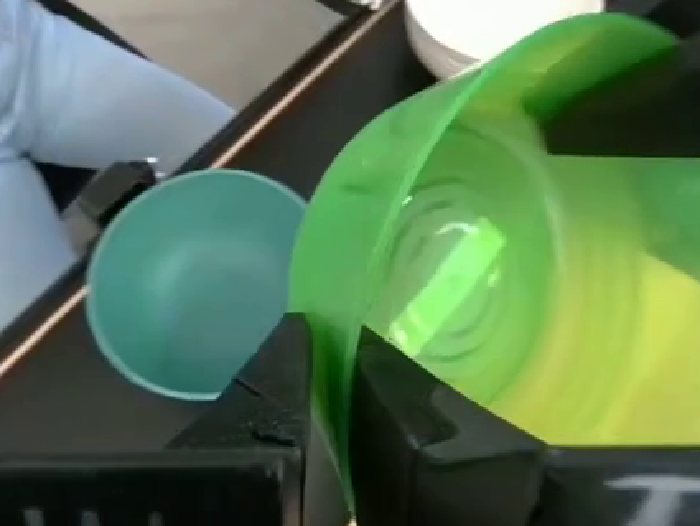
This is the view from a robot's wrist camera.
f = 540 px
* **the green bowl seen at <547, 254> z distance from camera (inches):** 7
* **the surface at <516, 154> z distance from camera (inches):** 6
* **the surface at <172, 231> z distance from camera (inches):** 14
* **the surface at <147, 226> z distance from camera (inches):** 14
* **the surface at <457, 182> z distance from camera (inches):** 6
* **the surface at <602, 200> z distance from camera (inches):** 6
